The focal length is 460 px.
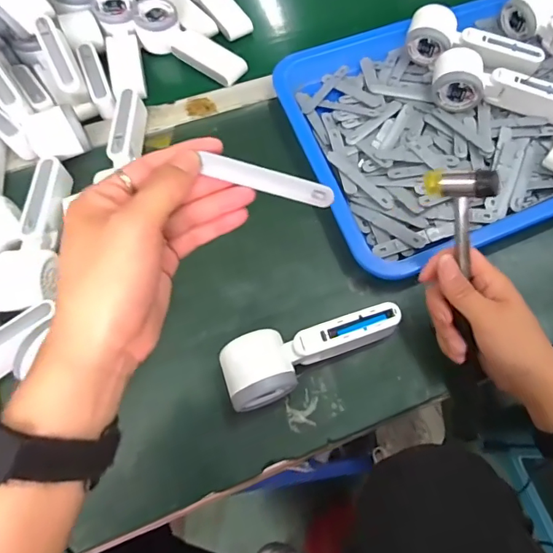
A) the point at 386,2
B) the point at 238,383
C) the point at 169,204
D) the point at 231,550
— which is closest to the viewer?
the point at 169,204

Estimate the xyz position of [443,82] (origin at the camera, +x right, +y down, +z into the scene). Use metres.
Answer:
(0.195, -0.227, 0.484)

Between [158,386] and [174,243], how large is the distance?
0.206m

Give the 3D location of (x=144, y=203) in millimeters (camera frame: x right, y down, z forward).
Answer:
(-69, -42, 252)

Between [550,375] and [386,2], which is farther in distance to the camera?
[386,2]

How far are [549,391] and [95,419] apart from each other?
0.324 m

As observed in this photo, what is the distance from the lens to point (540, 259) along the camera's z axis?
0.454 metres

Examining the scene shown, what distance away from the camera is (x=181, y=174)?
0.269 m

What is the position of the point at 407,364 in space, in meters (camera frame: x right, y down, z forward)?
(0.130, 0.082, 0.451)

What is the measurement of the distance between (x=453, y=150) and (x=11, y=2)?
56.1 cm

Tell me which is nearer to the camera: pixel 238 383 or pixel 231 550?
pixel 238 383

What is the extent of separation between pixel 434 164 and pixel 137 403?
1.272 feet

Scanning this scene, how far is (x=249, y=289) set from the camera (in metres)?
0.504

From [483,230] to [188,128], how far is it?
37.9cm

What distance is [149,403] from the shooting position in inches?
18.46

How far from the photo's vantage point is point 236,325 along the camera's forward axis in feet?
1.626

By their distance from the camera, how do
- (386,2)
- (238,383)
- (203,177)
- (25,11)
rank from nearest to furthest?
(203,177), (238,383), (25,11), (386,2)

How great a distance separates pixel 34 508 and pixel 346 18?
1.740 meters

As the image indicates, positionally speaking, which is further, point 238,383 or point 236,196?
point 238,383

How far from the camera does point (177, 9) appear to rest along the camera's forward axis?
0.624m

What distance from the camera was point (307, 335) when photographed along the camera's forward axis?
0.426m

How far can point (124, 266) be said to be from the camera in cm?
24.7

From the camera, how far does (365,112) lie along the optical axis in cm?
53.2
